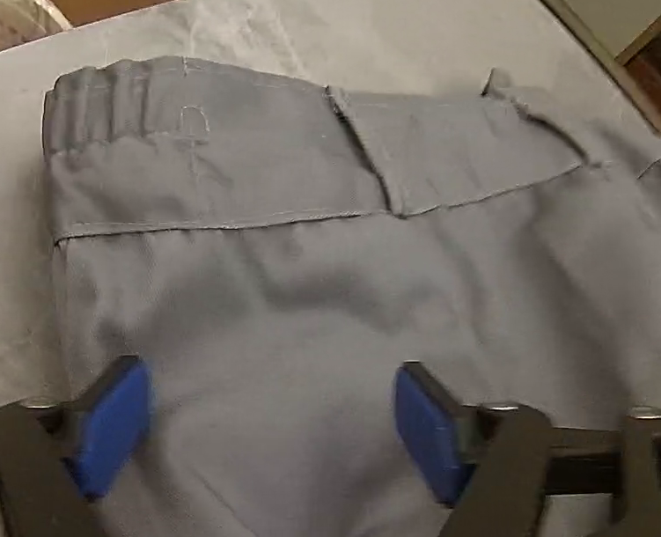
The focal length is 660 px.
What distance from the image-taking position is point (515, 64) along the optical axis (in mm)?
420

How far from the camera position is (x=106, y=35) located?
249mm

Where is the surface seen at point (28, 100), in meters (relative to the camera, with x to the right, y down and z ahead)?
(-0.108, -0.060, 0.216)

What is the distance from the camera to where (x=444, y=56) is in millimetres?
374

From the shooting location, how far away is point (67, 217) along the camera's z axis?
0.176 meters

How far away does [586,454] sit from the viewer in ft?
0.274

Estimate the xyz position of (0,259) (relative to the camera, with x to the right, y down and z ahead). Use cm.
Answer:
(-10.1, -0.2, 18.5)

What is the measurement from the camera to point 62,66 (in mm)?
231

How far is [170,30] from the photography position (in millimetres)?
269

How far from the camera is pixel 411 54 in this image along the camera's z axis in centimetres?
35.7

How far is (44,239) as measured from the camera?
0.196 m

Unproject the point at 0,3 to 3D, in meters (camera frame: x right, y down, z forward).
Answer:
(-0.261, -0.209, 0.450)
